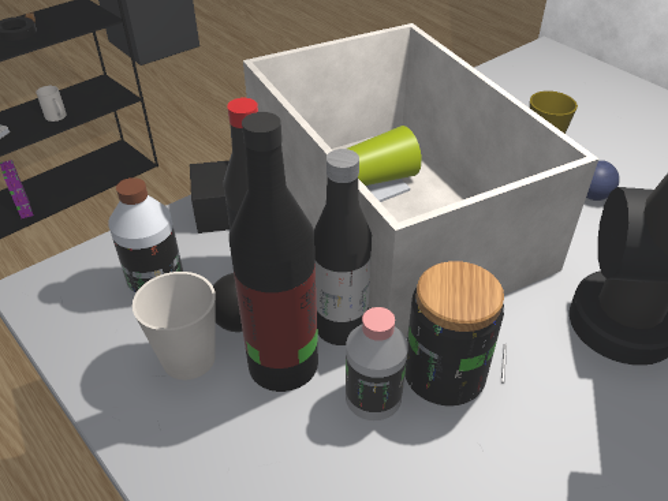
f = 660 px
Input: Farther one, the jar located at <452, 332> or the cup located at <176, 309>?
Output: cup
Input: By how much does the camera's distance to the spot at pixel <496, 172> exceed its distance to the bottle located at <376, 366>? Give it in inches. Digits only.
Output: 10.5
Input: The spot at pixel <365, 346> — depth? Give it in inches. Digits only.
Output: 24.0
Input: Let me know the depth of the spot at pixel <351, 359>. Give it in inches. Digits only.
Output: 24.5
